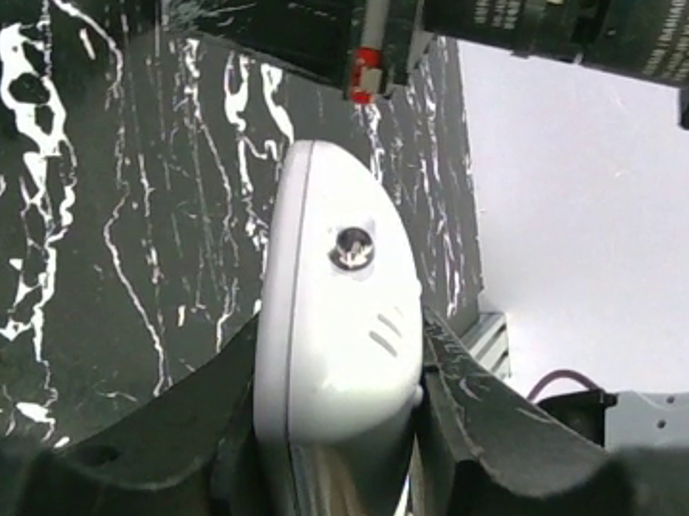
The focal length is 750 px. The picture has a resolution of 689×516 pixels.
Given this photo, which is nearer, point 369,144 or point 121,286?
point 121,286

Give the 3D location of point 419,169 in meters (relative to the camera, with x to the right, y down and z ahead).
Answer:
(0.062, -0.073, 0.613)

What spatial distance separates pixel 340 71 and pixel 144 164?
90mm

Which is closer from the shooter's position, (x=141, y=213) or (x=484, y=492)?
(x=484, y=492)

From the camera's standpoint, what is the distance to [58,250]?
25.5 centimetres

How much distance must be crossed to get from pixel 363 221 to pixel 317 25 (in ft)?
0.61

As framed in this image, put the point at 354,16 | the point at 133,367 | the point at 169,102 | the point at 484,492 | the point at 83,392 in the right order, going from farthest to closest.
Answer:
the point at 169,102
the point at 133,367
the point at 83,392
the point at 354,16
the point at 484,492

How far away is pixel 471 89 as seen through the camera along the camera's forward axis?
0.80 metres

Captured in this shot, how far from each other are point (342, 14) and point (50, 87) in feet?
0.34

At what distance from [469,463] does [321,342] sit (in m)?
0.02

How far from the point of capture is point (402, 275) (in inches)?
3.69

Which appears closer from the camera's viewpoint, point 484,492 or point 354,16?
point 484,492

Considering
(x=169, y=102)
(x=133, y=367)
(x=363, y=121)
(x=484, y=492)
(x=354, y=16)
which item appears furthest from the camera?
(x=363, y=121)

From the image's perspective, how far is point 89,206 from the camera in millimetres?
269

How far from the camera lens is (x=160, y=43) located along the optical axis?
31.0 centimetres

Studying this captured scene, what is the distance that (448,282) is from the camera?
0.67 metres

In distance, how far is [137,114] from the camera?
29.4 cm

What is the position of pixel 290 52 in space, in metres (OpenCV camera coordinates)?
(-0.020, -0.076, 0.273)

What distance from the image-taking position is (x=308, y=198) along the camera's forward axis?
0.313 feet

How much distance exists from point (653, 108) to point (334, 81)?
580 mm

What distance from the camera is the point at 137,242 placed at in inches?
11.47

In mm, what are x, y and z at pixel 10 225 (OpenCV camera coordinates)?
(-105, -10, 237)

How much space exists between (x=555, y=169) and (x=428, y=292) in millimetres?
267
